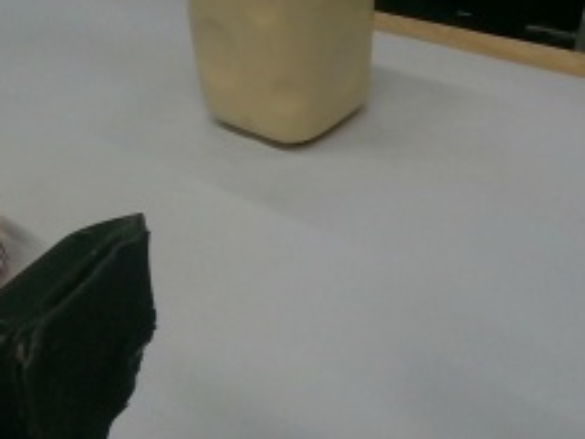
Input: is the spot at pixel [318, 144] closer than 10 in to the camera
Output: no
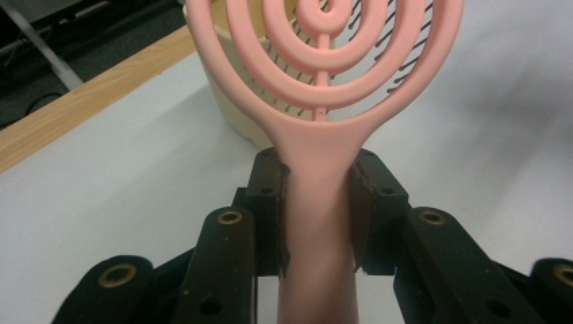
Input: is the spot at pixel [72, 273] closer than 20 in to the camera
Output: yes
